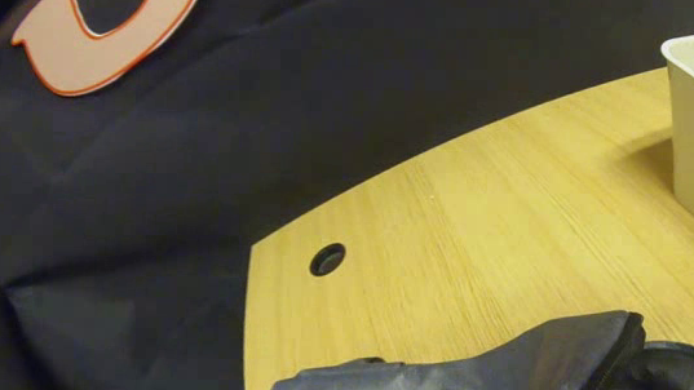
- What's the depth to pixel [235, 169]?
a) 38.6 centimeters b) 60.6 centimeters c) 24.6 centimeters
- b)
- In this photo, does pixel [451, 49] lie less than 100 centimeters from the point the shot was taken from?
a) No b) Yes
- b)
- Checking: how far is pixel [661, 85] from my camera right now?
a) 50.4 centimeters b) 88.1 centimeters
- a)
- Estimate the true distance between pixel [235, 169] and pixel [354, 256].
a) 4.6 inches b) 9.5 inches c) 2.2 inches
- b)
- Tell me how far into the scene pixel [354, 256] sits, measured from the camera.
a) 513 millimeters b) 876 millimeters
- a)
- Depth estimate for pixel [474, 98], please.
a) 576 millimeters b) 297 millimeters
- a)
